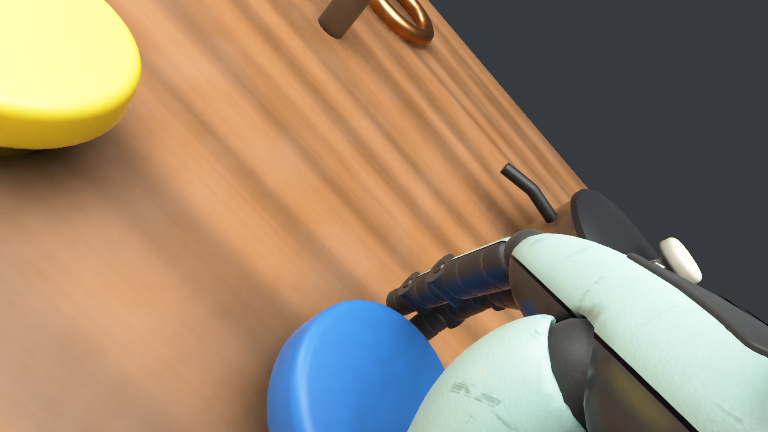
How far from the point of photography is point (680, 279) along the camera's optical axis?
0.247 feet

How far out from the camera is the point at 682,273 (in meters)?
0.310

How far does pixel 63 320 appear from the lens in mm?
127

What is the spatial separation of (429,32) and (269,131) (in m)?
0.279

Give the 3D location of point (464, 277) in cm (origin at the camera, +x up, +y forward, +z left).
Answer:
(-1.9, 13.7, -2.5)

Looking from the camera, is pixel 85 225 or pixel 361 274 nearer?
pixel 85 225

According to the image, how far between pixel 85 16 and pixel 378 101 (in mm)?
213

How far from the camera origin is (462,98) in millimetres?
455

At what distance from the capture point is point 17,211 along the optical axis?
0.439 feet

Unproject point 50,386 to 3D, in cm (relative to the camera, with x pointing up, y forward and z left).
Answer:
(-4.5, 11.7, 8.8)

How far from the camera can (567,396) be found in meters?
0.069

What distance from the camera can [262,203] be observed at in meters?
0.200

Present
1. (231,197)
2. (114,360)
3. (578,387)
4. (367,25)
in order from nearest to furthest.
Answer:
(578,387) → (114,360) → (231,197) → (367,25)

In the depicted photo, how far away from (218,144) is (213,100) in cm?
2.7

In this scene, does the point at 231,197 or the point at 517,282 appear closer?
the point at 517,282

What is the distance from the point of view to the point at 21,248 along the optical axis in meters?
0.129

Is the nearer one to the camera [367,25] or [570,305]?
[570,305]

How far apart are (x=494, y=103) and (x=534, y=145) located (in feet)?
0.240

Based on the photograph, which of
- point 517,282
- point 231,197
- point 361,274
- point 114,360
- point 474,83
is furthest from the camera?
point 474,83

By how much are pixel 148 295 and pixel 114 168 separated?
0.050 meters

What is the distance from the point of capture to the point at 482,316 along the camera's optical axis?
27.0 centimetres

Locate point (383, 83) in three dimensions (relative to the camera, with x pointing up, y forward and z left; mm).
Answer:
(104, 349, 0)

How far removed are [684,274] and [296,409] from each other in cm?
30.3
